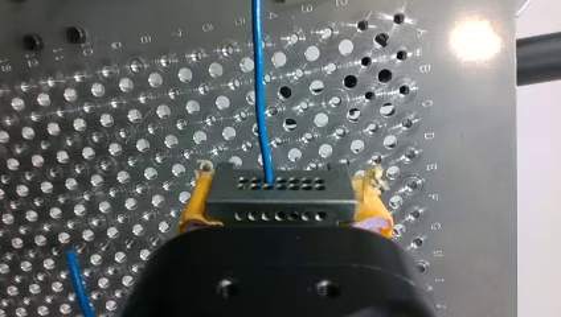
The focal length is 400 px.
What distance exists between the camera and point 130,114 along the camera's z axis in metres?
0.263

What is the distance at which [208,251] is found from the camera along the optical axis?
8.1 cm

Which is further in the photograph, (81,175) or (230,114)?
(81,175)

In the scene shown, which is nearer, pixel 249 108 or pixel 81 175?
pixel 249 108

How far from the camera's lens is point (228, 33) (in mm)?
240

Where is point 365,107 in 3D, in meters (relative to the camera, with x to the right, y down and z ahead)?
(0.053, -0.034, 0.242)

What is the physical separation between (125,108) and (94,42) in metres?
0.044

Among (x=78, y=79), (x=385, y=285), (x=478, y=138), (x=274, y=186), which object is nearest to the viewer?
(x=385, y=285)

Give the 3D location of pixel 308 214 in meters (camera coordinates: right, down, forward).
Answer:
(0.008, 0.015, 0.113)

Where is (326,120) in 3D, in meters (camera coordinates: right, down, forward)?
(0.029, -0.026, 0.247)

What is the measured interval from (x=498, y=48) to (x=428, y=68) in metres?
0.038

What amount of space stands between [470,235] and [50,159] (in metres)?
0.289

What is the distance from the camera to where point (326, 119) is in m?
0.247

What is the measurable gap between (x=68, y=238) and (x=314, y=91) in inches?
8.33

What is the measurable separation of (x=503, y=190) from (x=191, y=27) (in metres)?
0.216

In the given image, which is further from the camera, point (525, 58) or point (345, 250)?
point (525, 58)

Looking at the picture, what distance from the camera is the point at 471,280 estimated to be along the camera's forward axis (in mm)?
266

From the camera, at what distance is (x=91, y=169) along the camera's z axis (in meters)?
0.277

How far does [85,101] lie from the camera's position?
0.264 m

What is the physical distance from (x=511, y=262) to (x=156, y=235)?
241mm

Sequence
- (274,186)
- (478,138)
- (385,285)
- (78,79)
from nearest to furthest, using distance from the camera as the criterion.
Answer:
(385,285) → (274,186) → (478,138) → (78,79)

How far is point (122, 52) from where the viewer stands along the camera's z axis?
25.1 cm

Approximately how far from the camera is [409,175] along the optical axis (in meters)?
0.250
